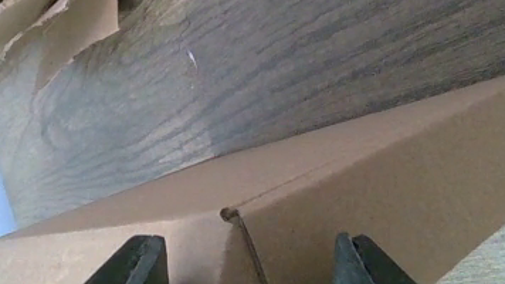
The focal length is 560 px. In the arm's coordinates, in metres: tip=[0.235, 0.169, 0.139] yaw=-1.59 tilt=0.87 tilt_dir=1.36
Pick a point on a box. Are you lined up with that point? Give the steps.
Box: pixel (429, 175)
Where the gripper would land if lowered straight down: (250, 268)
Error right in the image ≈ 0.005 m
Error up in the image ≈ 0.004 m
Image right, in the arm's axes = (cos(yaw), sin(yaw)) = (cos(-1.59), sin(-1.59)) = (-0.019, -1.000)
Image up, in the arm's axes = (-sin(yaw), cos(yaw)) = (1.000, -0.019)
Move = error right * image right + error up * image up = 0.005 * (-0.019, -1.000) + 0.004 * (1.000, -0.019) = (0.004, -0.005) m
Goal = tip + move = (0.235, 0.169) + (0.004, -0.005) = (0.239, 0.164) m
Length of the move = sqrt(0.004^2 + (-0.005)^2) = 0.006 m
Lined up (within 0.02 m)? 0.006 < 0.02, so yes
